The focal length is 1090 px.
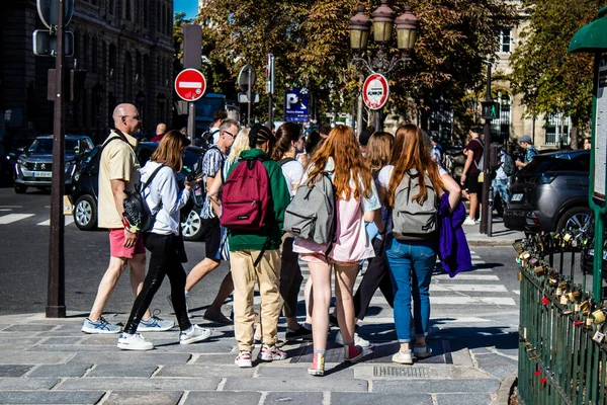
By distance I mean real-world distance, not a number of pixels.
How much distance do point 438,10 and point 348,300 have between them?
80.2 feet

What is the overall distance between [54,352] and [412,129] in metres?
3.17

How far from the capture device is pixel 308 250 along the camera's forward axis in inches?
301

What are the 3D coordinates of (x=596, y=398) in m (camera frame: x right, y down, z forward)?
(1.13, 0.76, 4.21)

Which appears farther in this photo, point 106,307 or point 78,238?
point 78,238

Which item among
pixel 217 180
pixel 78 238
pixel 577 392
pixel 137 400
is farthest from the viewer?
pixel 78 238

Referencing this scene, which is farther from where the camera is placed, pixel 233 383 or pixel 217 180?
pixel 217 180

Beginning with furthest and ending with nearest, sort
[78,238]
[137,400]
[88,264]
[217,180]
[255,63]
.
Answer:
[255,63] > [78,238] > [88,264] > [217,180] > [137,400]

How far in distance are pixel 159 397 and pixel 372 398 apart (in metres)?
1.33

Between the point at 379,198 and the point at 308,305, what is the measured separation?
147 cm

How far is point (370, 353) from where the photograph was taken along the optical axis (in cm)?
837

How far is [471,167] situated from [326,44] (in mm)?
10759

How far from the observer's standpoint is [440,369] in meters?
7.75

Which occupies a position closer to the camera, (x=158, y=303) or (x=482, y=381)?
(x=482, y=381)

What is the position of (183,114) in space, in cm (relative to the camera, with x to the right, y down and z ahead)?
(-243, -177, 2205)

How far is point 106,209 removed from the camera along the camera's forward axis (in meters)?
9.19

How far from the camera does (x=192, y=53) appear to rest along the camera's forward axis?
18.4 meters

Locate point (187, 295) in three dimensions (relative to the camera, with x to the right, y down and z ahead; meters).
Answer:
(-1.33, 1.06, 12.51)

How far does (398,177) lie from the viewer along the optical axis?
796 cm

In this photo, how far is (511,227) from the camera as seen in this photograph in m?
19.1

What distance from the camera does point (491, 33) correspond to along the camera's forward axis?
3578 cm

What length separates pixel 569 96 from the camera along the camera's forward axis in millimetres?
45312

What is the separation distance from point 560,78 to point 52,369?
136 feet
